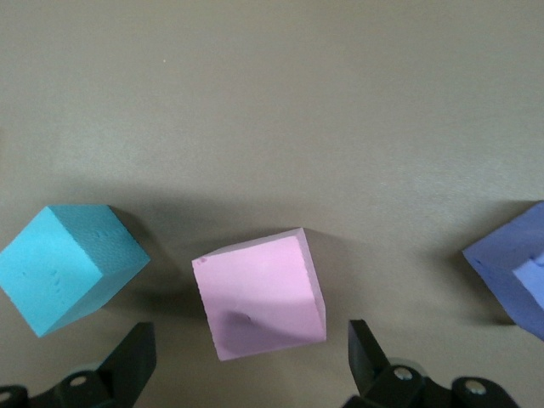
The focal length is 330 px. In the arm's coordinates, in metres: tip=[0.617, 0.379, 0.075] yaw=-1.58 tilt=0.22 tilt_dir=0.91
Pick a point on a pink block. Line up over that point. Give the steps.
Pink block: at (259, 289)
Spot straight below the gripper: (259, 313)
Gap right in the image ≈ 0.000 m
Gap up in the image ≈ 0.013 m
Image right, in the arm's axes = (cos(yaw), sin(yaw)) = (cos(-1.58), sin(-1.58)) = (-0.009, -1.000)
Image up, in the arm's axes = (-sin(yaw), cos(yaw)) = (1.000, -0.009)
Move = gap right × image right + gap up × image up = 0.000 × (-0.009, -1.000) + 0.013 × (1.000, -0.009) = (0.013, 0.000) m
Target = tip + move = (0.617, 0.379) + (0.013, 0.000) = (0.630, 0.379) m
Length of the move = √(0.013² + 0.000²) = 0.013 m
Lined up before the move (within 0.02 m)? 0.013 < 0.02, so yes
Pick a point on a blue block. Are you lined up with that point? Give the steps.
Blue block: at (74, 257)
Spot straight below the gripper: (259, 313)
Gap right in the image ≈ -0.116 m
Gap up in the image ≈ 0.030 m
Image right, in the arm's axes = (cos(yaw), sin(yaw)) = (cos(-1.58), sin(-1.58)) = (-0.009, -1.000)
Image up, in the arm's axes = (-sin(yaw), cos(yaw)) = (1.000, -0.009)
Move = gap right × image right + gap up × image up = -0.116 × (-0.009, -1.000) + 0.030 × (1.000, -0.009) = (0.031, 0.116) m
Target = tip + move = (0.617, 0.379) + (0.031, 0.116) = (0.648, 0.495) m
Length of the move = √(0.031² + 0.116²) = 0.120 m
Lined up (within 0.02 m)? 0.120 ≥ 0.02, so no
